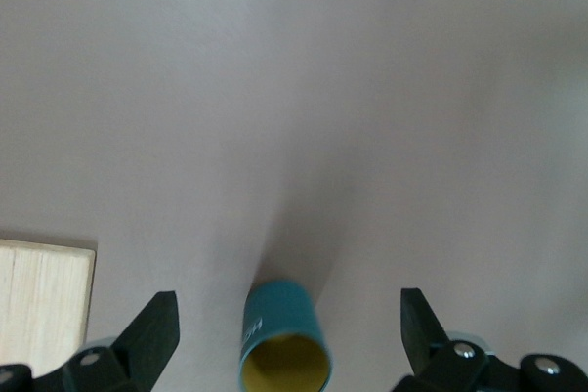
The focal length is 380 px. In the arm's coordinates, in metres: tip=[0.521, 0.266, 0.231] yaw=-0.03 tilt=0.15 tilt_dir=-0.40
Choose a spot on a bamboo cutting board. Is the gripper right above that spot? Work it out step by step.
Bamboo cutting board: pixel (44, 279)
Spot straight below the gripper: (271, 181)
Offset right in the picture ≈ -0.213 m
Offset up in the picture ≈ -0.076 m
Picture right, in the arm's axes = (cos(yaw), sin(yaw)) = (cos(-0.03), sin(-0.03)) = (1.000, -0.030)
Picture up, in the arm's axes = (-sin(yaw), cos(yaw)) = (0.030, 1.000)
Move = offset right × picture right + offset up × picture up = -0.213 × (1.000, -0.030) + (-0.076) × (0.030, 1.000) = (-0.215, -0.070) m
Target = tip + move = (0.521, 0.266) + (-0.215, -0.070) = (0.306, 0.196) m
Distance to move = √((-0.215)² + (-0.070)²) = 0.226 m
Lined up (within 0.02 m)? 0.226 ≥ 0.02, so no
